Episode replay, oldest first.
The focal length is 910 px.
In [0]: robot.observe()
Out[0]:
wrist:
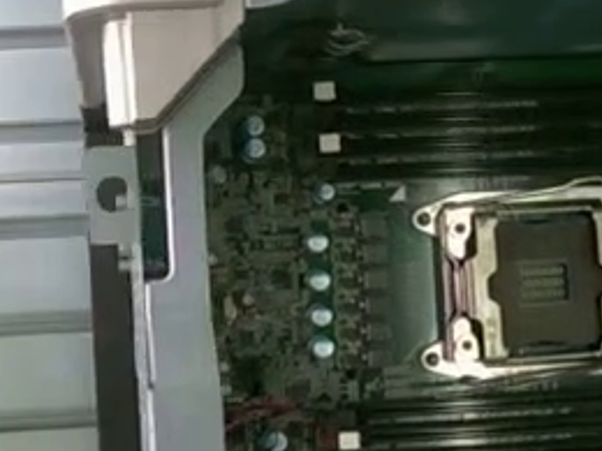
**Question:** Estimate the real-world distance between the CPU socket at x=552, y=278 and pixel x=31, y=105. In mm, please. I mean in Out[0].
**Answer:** 223

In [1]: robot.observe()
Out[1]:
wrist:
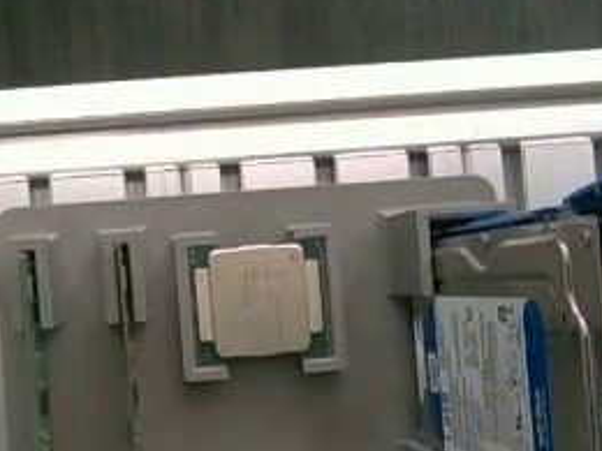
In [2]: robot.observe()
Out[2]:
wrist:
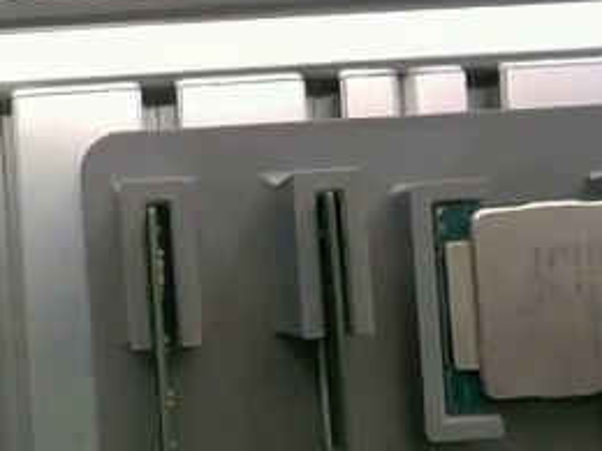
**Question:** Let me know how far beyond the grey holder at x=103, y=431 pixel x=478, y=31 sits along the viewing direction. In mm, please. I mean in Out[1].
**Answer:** 980

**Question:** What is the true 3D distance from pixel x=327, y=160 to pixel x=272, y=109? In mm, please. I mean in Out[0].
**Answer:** 30

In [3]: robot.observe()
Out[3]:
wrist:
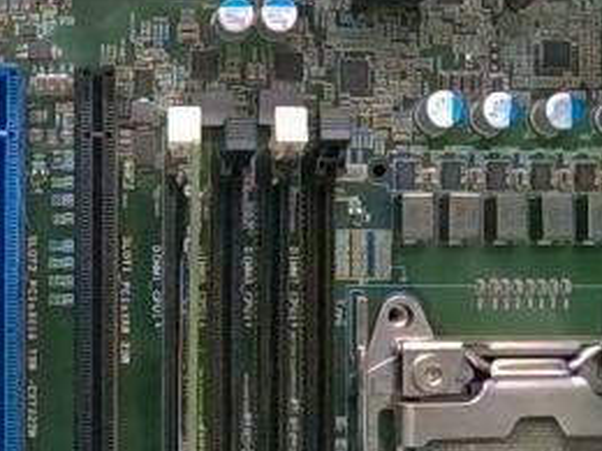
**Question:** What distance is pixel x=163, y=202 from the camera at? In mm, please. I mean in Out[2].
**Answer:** 189

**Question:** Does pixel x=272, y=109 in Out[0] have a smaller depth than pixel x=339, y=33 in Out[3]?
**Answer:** No.

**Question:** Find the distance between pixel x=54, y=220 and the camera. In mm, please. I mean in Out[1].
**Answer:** 363

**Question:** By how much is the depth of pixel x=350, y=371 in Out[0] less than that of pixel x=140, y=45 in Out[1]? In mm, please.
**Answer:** 867

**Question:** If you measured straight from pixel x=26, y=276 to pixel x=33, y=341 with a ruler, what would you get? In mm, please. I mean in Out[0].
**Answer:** 27

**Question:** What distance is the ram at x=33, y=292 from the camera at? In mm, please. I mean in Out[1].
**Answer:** 338

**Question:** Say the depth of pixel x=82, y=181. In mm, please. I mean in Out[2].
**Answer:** 210

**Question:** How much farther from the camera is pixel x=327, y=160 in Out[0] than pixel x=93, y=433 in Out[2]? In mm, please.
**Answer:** 160

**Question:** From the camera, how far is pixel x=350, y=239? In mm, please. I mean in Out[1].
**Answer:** 386

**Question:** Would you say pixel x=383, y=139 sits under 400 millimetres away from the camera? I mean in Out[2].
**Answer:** Yes.

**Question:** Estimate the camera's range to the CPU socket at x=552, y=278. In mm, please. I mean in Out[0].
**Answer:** 384

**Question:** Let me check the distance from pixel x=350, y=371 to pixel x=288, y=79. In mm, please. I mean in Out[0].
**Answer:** 118

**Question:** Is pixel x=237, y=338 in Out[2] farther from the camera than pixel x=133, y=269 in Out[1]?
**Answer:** No.

